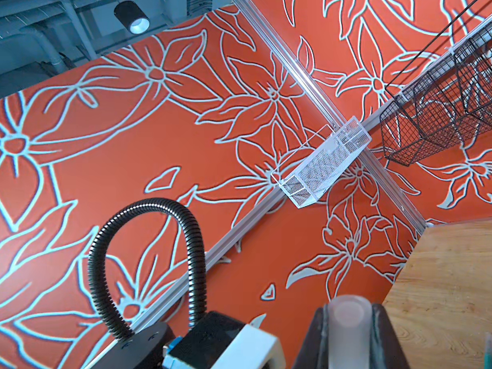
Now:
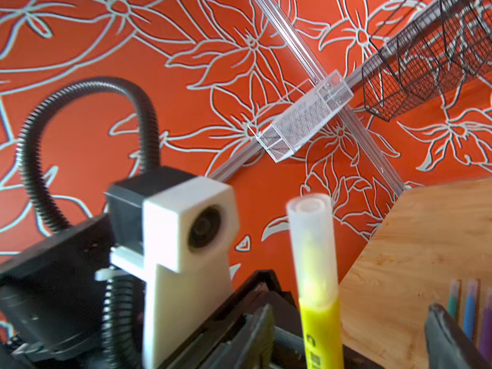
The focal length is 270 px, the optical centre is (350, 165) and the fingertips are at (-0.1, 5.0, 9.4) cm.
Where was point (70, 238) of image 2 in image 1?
[137, 366]
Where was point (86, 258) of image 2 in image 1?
out of view
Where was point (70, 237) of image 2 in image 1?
[136, 365]
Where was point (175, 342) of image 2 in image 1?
out of view
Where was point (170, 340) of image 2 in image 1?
out of view
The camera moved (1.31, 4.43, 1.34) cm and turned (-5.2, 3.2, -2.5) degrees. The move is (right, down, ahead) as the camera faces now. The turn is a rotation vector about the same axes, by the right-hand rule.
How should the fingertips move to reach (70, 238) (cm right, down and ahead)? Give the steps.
Match in image 1: (137, 366)
Lens distortion: small, but non-square pixels can throw off triangulation
Estimated depth ≈ 15.0 cm
Right of the camera ≈ -15.5 cm
Down from the camera ≈ 3.9 cm
From the fingertips = (right, down, depth) - fingertips = (-15.5, 3.9, 15.0) - (-0.1, 5.0, 9.4) = (-15.4, -1.1, 5.6) cm
Between the fingers? no
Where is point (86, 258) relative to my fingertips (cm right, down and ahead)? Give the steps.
Match in image 1: out of view, so can't triangulate
Estimated depth ≈ 15.3 cm
Right of the camera ≈ -14.9 cm
Down from the camera ≈ 5.0 cm
From the fingertips = (right, down, depth) - fingertips = (-14.9, 5.0, 15.3) - (-0.1, 5.0, 9.4) = (-14.8, 0.0, 5.9) cm
Between the fingers? no
